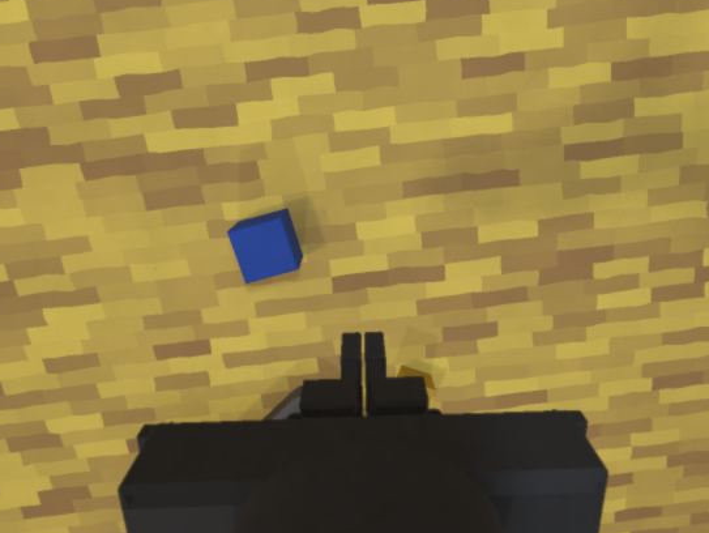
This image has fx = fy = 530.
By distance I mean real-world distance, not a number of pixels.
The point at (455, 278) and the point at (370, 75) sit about 0.130 metres from each other.
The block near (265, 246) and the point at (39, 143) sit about 0.142 metres from each other.
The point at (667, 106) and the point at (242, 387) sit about 0.311 metres from each other.
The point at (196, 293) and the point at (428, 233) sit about 0.147 metres from each other.
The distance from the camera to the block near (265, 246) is 0.290 metres.
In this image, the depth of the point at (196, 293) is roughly 0.329 metres.
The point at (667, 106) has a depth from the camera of 0.300 metres.
